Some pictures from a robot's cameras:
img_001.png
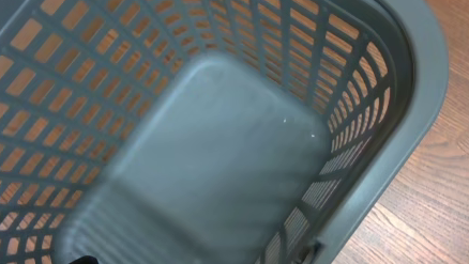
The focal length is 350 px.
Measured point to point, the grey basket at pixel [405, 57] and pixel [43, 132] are 13 in apart.
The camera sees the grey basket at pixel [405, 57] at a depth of 8 in.
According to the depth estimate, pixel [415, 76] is 8 in from the camera.
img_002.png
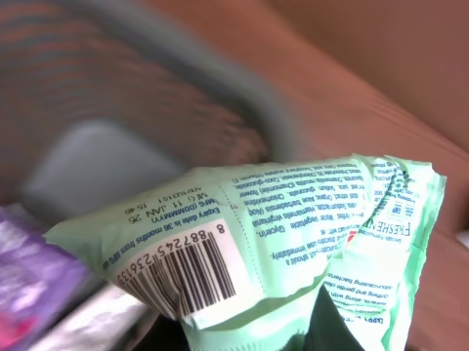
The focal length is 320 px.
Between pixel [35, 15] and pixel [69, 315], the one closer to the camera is pixel [69, 315].
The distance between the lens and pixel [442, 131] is 23 in.
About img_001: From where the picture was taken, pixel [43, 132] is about 14 in away.
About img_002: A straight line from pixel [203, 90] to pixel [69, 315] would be 15 in long.
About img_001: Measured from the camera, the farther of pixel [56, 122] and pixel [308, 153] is pixel [308, 153].
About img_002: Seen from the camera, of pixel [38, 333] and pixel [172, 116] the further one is pixel [172, 116].
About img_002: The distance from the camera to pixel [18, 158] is 17 in.
